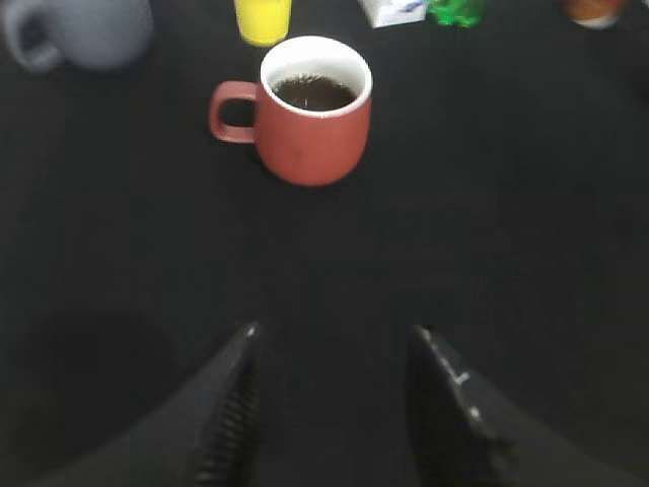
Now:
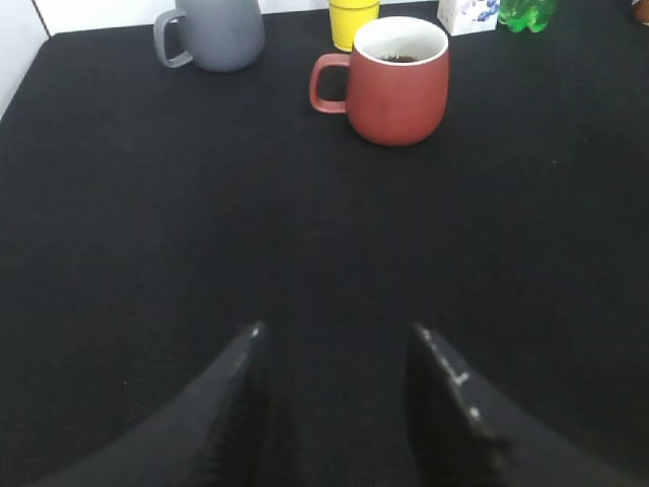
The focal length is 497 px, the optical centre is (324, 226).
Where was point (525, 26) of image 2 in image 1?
[456, 20]
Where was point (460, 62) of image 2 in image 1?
[384, 62]
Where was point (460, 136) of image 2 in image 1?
[381, 175]
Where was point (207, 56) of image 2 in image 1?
[79, 54]
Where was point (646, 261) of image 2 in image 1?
[558, 340]
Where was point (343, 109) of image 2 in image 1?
[251, 137]
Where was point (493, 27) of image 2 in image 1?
[421, 18]
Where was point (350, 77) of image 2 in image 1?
[257, 113]
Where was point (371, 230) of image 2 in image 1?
[282, 311]
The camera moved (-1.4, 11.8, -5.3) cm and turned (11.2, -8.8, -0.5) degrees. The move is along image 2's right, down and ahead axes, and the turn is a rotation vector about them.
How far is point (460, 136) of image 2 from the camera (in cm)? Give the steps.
Match in image 1: (381, 175)
Lens distortion: small
Corrected for the turn = (381, 175) rotated by (-11.2, 8.8, 0.5) degrees = (461, 273)
Disparity in y = 273 - 136 = 137 px
Pixels from centre = 273 - 226 = 47 px
Depth = (focal length × move down - pixels from centre × move ahead) / disparity = (497 × 11.8 - 47 × (-5.3)) / 137 = (5864.6 - (-249.1)) / 137 = 6113.7 / 137 = 44.6 cm
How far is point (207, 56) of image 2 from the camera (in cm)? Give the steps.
Match in image 1: (79, 54)
Lens distortion: small
Corrected for the turn = (79, 54) rotated by (-11.2, 8.8, 0.5) degrees = (177, 162)
Disparity in y = 162 - 56 = 106 px
Pixels from centre = 162 - 226 = -64 px
Depth = (focal length × move down - pixels from centre × move ahead) / disparity = (497 × 11.8 - (-64) × (-5.3)) / 106 = (5864.6 - 339.2) / 106 = 5525.4 / 106 = 52.1 cm
